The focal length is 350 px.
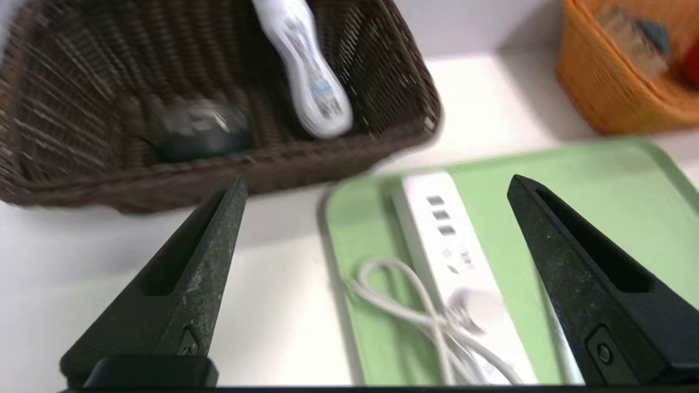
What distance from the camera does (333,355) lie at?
0.865 feet

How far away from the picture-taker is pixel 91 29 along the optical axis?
29.5cm

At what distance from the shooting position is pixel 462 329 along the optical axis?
9.64 inches

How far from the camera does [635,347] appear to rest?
0.07 m

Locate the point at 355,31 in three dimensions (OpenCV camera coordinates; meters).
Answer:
(0.009, -0.161, 0.348)

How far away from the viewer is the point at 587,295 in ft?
0.26

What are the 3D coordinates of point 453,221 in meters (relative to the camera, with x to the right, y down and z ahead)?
(0.088, 0.022, 0.288)

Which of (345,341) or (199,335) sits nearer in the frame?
(199,335)

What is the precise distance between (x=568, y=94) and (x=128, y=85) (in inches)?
19.30

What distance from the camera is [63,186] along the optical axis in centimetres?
20.5

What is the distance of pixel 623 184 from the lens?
1.198 feet

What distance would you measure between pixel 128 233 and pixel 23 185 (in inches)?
3.90

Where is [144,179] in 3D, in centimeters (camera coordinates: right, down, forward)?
(-12.2, -0.9, 21.2)

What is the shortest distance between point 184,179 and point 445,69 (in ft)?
1.12

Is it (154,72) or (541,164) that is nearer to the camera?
(154,72)

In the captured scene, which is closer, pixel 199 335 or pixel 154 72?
pixel 199 335

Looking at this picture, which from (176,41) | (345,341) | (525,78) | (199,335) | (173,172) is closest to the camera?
(199,335)

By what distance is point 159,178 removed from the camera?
8.37 inches

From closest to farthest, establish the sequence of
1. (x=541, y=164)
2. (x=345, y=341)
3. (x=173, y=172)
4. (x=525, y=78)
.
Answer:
(x=173, y=172) < (x=345, y=341) < (x=541, y=164) < (x=525, y=78)

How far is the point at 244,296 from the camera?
279 mm

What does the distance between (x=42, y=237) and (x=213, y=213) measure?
0.945 feet

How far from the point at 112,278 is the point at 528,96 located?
1.530ft

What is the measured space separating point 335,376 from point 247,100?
270 mm
